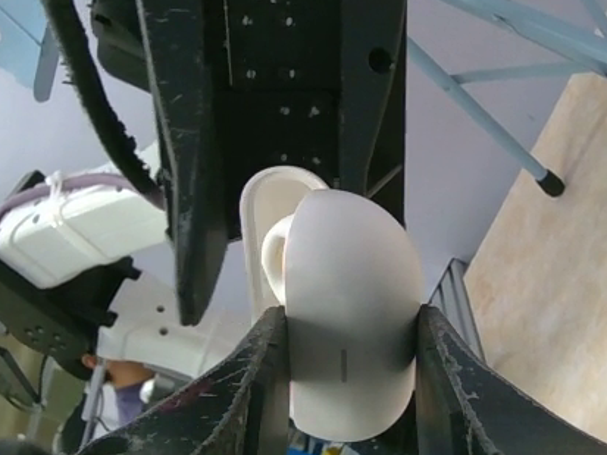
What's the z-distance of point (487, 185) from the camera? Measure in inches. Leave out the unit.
31.4
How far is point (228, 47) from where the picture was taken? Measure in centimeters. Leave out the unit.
21.8
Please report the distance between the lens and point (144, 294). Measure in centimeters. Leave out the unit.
53.3
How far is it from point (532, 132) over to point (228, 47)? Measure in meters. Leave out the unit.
0.603
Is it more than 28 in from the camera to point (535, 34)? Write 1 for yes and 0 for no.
0
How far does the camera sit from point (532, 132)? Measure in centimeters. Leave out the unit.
73.8
